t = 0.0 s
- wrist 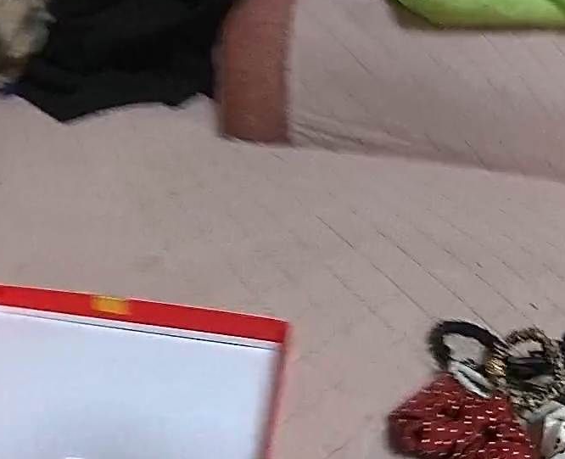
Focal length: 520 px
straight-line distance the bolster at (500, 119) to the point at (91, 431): 53.3 centimetres
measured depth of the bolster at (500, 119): 57.2 centimetres
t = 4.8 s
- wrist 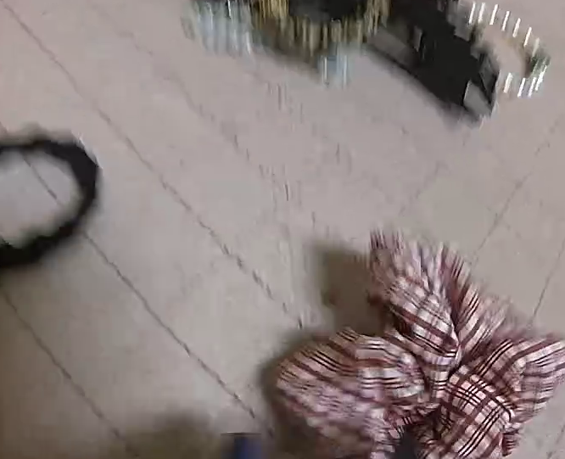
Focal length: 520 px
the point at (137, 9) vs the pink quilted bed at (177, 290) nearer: the pink quilted bed at (177, 290)
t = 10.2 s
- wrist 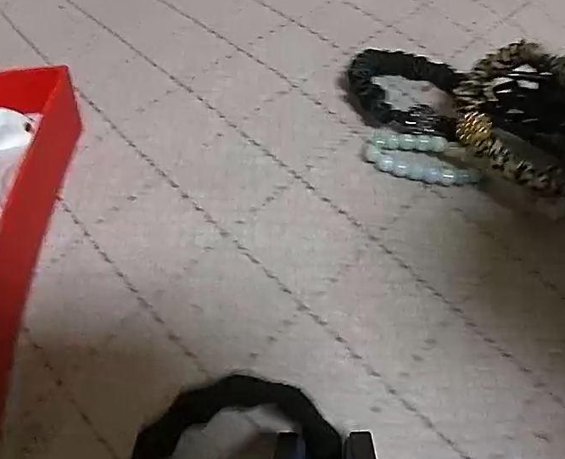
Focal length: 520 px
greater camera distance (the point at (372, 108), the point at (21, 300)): the point at (372, 108)
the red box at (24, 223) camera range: 14.6 centimetres
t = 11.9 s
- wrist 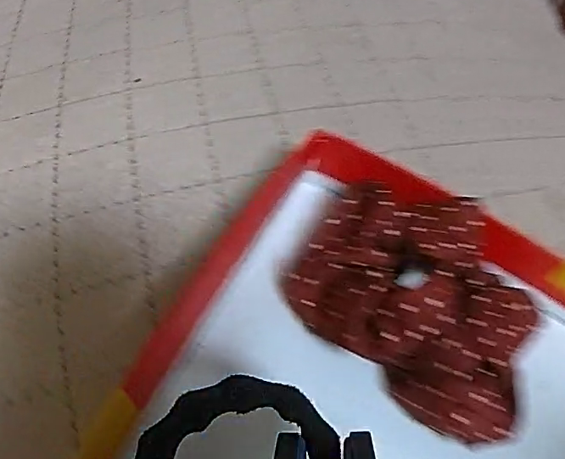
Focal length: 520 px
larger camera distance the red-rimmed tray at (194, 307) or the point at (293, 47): the point at (293, 47)
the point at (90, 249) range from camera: 19.3 centimetres
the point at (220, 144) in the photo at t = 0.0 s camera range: 62.4 centimetres
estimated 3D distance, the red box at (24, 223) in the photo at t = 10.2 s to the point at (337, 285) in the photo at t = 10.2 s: 9.7 centimetres
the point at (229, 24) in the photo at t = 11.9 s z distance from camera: 29.0 centimetres
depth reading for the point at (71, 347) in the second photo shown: 14.7 centimetres
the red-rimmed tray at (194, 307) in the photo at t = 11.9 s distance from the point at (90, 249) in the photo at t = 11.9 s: 5.9 centimetres
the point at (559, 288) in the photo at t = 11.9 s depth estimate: 19.8 centimetres
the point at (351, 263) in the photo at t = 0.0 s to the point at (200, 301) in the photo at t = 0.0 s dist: 13.1 centimetres
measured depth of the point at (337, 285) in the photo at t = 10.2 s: 15.5 centimetres
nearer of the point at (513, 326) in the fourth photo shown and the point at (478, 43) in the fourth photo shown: the point at (513, 326) in the fourth photo shown
